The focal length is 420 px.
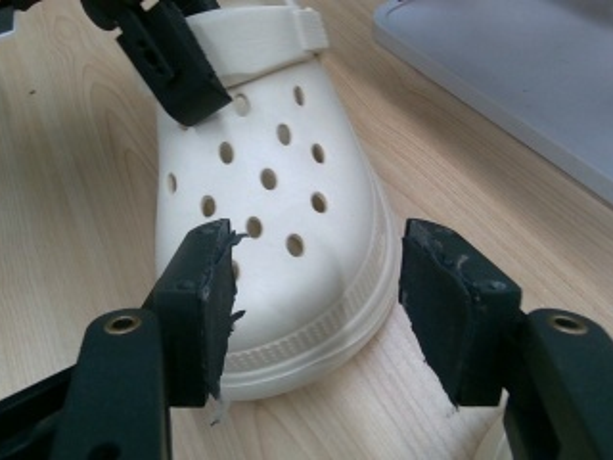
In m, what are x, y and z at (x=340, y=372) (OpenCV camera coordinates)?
(0.015, 0.063, 0.183)

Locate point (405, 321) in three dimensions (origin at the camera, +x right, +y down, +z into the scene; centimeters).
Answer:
(4.5, 4.2, 19.4)

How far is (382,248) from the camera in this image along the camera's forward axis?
0.182m

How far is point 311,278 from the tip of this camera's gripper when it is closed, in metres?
0.036

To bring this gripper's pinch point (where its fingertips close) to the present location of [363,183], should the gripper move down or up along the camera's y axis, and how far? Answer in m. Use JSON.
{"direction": "up", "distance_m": 0.026}

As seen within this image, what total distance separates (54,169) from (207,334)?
0.838 feet

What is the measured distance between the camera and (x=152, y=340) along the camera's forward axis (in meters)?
0.064

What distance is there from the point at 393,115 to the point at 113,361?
0.240m

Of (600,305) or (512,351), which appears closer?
(512,351)

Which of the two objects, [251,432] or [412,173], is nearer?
[251,432]

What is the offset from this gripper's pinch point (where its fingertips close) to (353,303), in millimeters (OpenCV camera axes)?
(15, 22, 50)

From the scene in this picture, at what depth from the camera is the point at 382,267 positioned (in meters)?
0.180

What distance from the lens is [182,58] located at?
5.67 inches

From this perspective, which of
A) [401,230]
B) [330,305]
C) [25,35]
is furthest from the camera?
[25,35]

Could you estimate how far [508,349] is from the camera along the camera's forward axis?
7.5cm

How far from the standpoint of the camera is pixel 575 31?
10.92 inches

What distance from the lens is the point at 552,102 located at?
0.246 metres

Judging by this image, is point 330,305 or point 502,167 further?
point 502,167

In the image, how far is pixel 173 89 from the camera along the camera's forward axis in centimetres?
15.0

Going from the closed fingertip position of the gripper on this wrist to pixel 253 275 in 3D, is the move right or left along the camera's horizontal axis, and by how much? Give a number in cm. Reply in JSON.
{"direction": "left", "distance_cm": 2.1}

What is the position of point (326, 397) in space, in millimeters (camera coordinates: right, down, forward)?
(8, 72, 178)

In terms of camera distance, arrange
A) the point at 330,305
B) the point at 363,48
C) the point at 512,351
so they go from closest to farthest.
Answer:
the point at 512,351
the point at 330,305
the point at 363,48

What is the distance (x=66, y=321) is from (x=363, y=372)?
152mm

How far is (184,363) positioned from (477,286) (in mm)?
53

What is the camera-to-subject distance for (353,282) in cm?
16.0

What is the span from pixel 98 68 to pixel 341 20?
19.9cm

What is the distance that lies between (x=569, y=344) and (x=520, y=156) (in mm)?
199
